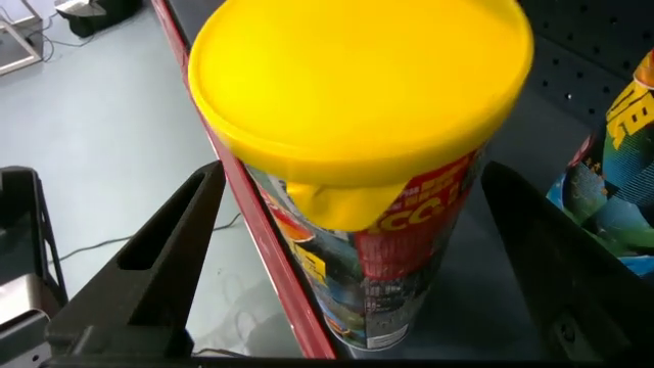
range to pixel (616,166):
15.3 centimeters.
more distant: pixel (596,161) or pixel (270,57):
Pixel (596,161).
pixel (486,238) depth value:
25.6 centimeters.
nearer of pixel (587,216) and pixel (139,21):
Pixel (587,216).
